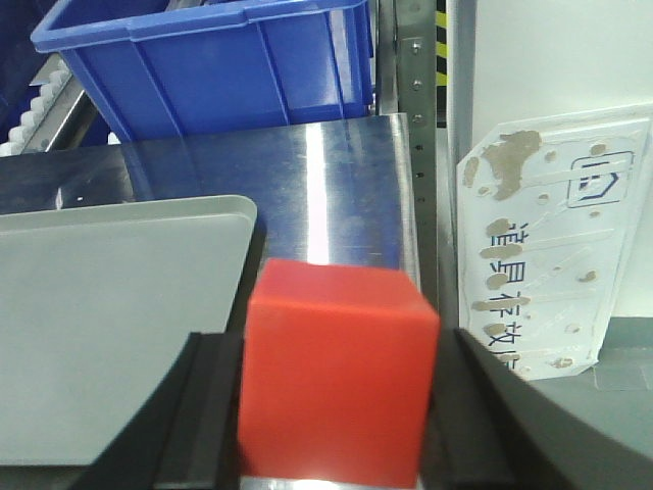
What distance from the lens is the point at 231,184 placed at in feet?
1.718

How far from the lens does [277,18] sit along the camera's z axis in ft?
1.673

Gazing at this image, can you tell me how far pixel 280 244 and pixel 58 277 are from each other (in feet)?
0.654

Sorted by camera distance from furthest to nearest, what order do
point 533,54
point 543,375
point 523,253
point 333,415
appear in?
point 543,375 > point 523,253 > point 533,54 > point 333,415

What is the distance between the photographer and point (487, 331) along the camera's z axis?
43.21 inches

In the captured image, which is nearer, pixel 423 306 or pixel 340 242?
pixel 423 306

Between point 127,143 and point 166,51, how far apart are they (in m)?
0.148

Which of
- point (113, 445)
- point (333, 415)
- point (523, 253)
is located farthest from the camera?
point (523, 253)

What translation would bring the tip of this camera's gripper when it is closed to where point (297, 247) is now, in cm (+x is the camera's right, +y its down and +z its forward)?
(-2.4, -1.1, 31.1)

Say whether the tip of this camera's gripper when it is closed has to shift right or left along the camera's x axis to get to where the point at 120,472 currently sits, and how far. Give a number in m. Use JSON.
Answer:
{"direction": "left", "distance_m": 0.028}

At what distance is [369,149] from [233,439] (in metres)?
0.457

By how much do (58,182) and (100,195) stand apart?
76mm

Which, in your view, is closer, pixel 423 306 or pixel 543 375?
pixel 423 306

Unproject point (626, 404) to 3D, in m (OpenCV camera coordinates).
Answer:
(0.667, 0.396, 1.111)

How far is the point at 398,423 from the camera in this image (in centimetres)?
9.8

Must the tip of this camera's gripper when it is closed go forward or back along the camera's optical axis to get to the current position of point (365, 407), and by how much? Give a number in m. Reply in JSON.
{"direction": "back", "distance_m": 0.023}

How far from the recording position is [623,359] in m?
1.184

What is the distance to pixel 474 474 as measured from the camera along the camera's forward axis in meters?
0.084

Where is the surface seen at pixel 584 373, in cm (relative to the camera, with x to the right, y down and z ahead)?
(61.0, 34.7, 118.7)

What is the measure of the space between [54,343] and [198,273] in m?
0.119

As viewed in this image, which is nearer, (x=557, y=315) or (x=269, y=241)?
(x=269, y=241)

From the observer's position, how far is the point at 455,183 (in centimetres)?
87.3

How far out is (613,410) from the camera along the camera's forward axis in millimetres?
1108

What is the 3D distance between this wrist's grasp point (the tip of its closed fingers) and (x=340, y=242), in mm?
307

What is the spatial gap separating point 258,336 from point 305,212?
1.226ft

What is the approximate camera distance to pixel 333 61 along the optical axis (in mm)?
547

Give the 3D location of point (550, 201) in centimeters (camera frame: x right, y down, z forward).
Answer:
(39.3, -4.2, 87.7)
